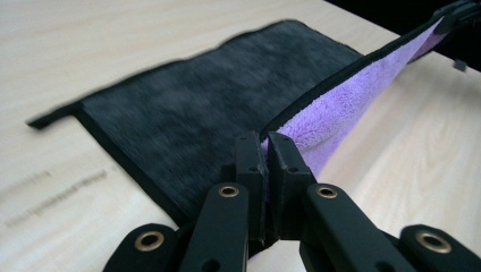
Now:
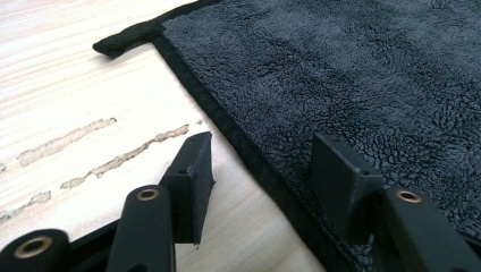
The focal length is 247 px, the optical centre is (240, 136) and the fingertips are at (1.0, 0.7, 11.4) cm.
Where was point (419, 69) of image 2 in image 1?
[253, 123]
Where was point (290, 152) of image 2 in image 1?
[174, 183]
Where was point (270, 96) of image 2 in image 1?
[161, 148]
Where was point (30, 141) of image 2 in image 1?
out of view
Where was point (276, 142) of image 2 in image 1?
[165, 177]
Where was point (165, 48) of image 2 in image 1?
[85, 120]
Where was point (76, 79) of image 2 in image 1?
[10, 148]
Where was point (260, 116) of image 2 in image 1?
[154, 161]
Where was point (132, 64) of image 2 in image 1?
[58, 133]
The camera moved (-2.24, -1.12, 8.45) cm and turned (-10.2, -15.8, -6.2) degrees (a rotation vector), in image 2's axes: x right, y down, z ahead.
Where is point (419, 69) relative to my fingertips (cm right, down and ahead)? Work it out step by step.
Match in image 1: (253, 123)
Lens distortion: small
With the camera's turn undone = (253, 123) rotated by (10.2, 15.8, 6.2) degrees = (330, 81)
Parallax in x = 330 - 419 = -89 px
Pixels from centre = 330 - 240 = 90 px
Depth = (focal length * move right - pixels from centre * move ahead) / parallax = (247 * (-2.24) - 90 * 8.45) / (-89) = (-553.28 - 760.5) / (-89) = -1313.78 / (-89) = 14.8 cm
Right of the camera = (x - centre x) * depth / focal length = (419 - 240) * 14.8 / 247 = 10.7 cm
Down from the camera = (y - centre y) * depth / focal length = (69 - 136) * 14.8 / 247 = -4.0 cm
From the fingertips = (right, down, depth) - fingertips = (10.7, -4.0, 14.8) - (1.0, 0.7, 11.4) = (9.7, -4.7, 3.4) cm
Between the fingers? no
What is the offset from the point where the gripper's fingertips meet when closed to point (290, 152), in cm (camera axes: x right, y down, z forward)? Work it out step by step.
Match in image 1: (174, 183)
Lens distortion: small
With the camera's turn undone = (174, 183) rotated by (10.2, 15.8, 6.2) degrees = (242, 134)
Parallax in x = 242 - 290 = -48 px
Pixels from centre = 242 - 240 = 2 px
Depth = (focal length * move right - pixels from centre * move ahead) / parallax = (247 * (-2.24) - 2 * 8.45) / (-48) = (-553.28 - 16.9) / (-48) = -570.18 / (-48) = 11.9 cm
Right of the camera = (x - centre x) * depth / focal length = (290 - 240) * 11.9 / 247 = 2.4 cm
Down from the camera = (y - centre y) * depth / focal length = (152 - 136) * 11.9 / 247 = 0.8 cm
From the fingertips = (right, down, depth) - fingertips = (2.4, 0.8, 11.9) - (1.0, 0.7, 11.4) = (1.4, 0.1, 0.5) cm
Between the fingers? maybe
